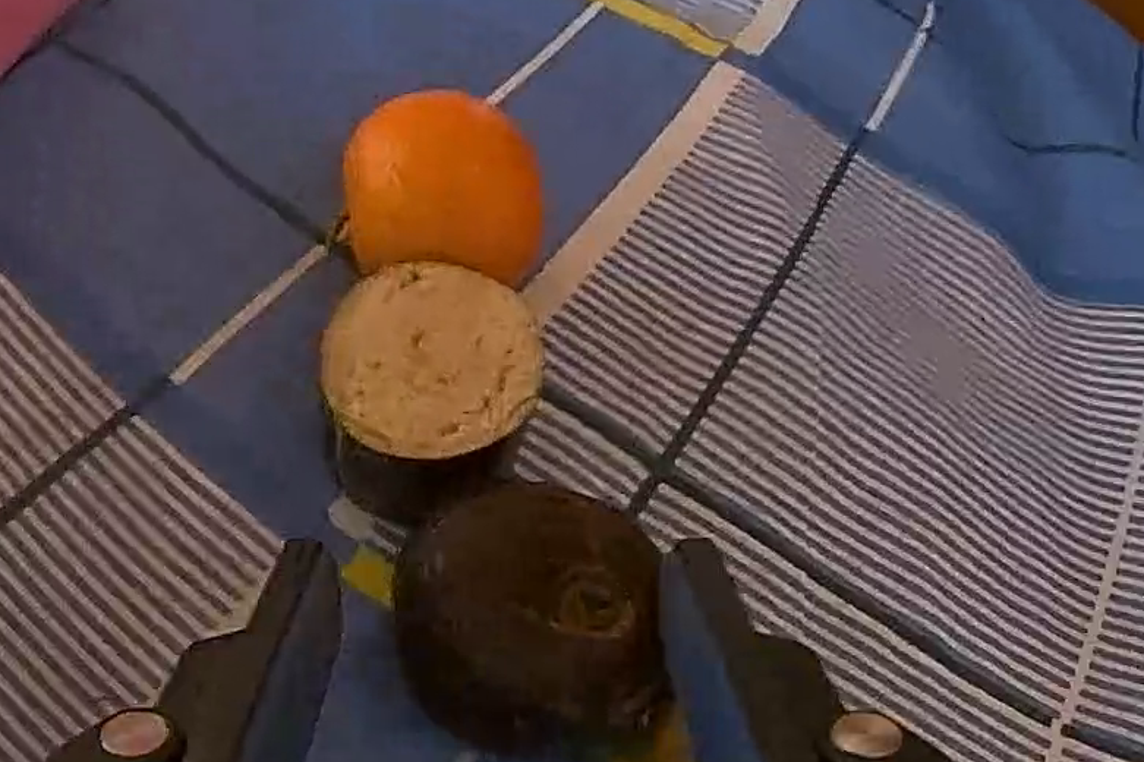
the orange near (438, 167) depth (from camera) ... 15.0 centimeters
breadth of the orange near (438, 167) ... 3.5 centimeters
